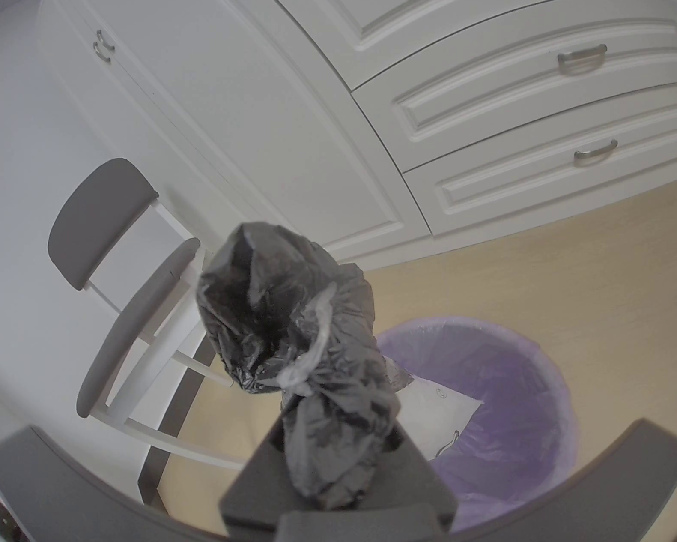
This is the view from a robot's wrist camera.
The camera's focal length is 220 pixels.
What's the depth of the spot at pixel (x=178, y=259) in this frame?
27.1 centimeters
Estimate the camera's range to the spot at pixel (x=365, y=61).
26.2 centimeters
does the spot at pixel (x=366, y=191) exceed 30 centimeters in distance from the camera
yes
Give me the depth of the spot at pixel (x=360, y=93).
30.5 centimeters
